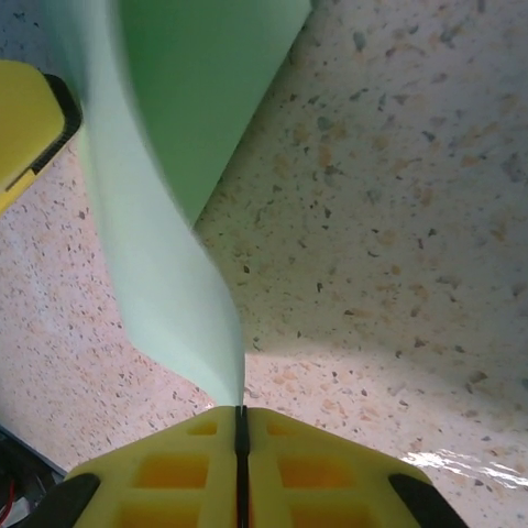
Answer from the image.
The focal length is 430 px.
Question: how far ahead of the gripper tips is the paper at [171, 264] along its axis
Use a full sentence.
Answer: The approach depth from the fingertips to the paper at [171, 264] is about 3.3 cm.

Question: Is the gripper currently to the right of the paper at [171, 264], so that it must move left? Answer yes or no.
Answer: Yes

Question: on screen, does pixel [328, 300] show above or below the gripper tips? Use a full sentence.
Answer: Pixel [328, 300] appears above the gripper tips in the shot.

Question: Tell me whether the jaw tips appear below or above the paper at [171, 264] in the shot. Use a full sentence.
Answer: In the shot, the jaw tips are below the paper at [171, 264].

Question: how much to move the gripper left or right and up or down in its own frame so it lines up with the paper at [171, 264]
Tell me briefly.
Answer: You'd move 1.8 cm to the left and 2.3 cm up.

